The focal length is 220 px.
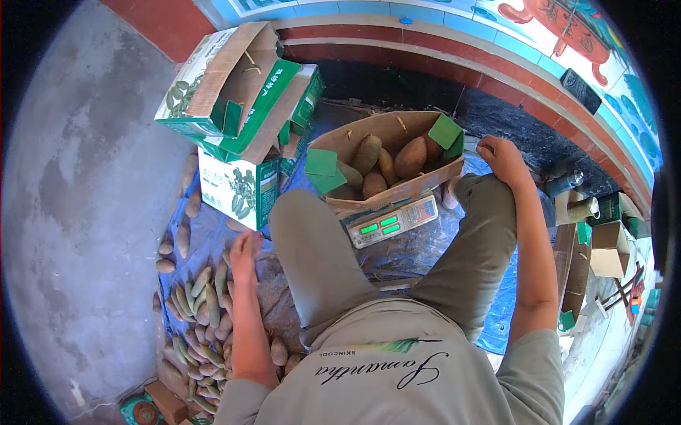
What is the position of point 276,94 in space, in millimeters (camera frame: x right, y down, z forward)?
(-168, -363, 535)

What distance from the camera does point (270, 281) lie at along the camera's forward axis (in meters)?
0.818

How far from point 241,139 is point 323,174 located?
0.261 m

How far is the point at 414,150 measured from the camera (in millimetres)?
507

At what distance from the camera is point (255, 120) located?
53.3 cm

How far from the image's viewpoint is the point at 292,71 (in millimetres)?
528

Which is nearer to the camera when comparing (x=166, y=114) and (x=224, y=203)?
(x=166, y=114)

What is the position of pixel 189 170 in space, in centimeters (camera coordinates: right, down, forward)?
(-75.6, -26.0, 93.7)

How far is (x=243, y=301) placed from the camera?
38.4cm

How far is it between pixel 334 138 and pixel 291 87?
28.7cm

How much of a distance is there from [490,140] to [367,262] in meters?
0.593

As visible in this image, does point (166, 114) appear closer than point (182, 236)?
Yes

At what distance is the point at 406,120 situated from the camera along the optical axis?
1.574 feet

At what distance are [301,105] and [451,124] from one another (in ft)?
1.513

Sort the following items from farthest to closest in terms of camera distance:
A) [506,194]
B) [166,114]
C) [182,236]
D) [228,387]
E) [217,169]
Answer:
[182,236] → [217,169] → [166,114] → [506,194] → [228,387]

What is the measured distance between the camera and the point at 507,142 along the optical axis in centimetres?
27.2

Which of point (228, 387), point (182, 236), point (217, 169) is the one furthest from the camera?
point (182, 236)

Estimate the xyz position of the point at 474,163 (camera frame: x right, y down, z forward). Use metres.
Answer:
(0.553, -0.227, 0.720)

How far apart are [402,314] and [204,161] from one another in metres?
0.827

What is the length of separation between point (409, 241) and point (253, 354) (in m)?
0.613

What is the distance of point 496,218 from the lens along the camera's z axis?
298 mm

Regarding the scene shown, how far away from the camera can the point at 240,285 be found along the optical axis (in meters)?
0.393

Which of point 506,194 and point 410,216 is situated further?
point 410,216
